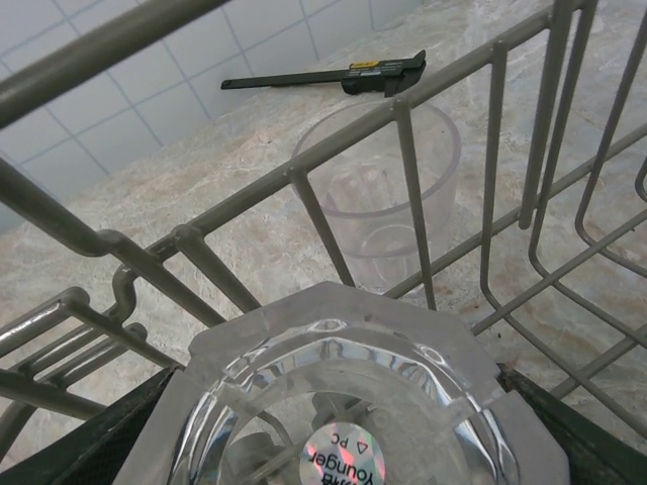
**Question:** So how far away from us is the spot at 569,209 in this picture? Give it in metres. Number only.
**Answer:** 0.246

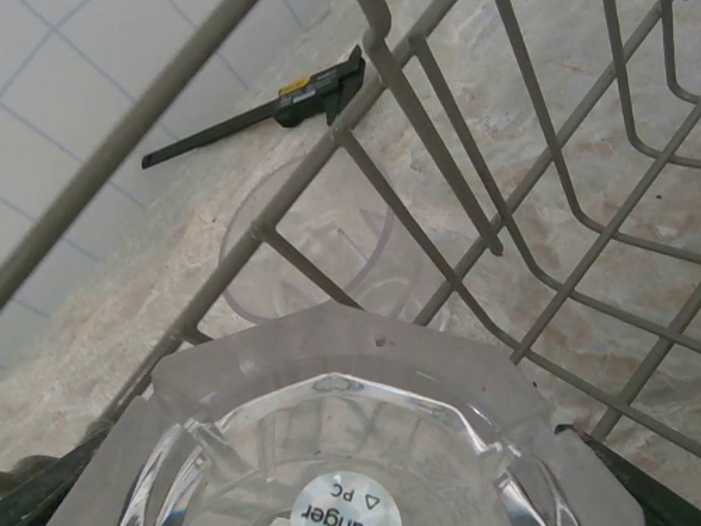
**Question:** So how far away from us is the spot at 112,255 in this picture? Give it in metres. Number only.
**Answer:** 0.451

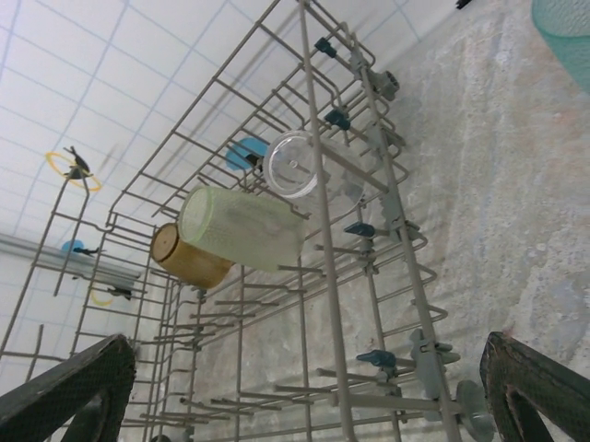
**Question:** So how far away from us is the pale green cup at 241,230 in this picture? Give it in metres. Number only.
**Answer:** 0.349

